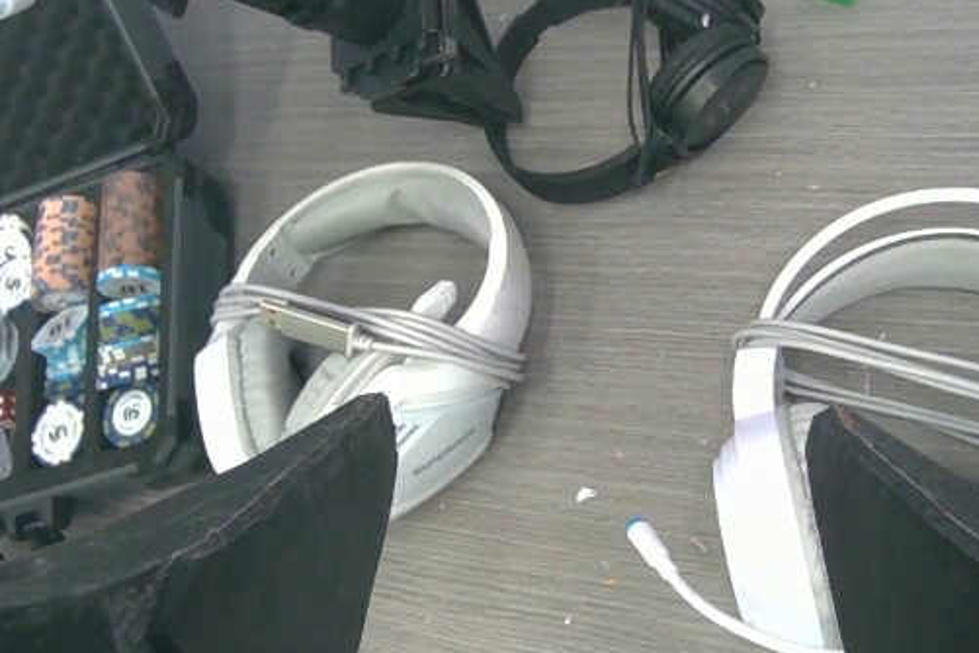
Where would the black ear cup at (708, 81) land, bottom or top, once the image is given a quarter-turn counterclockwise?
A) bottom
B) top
B)
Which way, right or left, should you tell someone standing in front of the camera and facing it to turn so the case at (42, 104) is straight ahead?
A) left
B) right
B)
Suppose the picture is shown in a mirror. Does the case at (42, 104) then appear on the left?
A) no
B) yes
A)
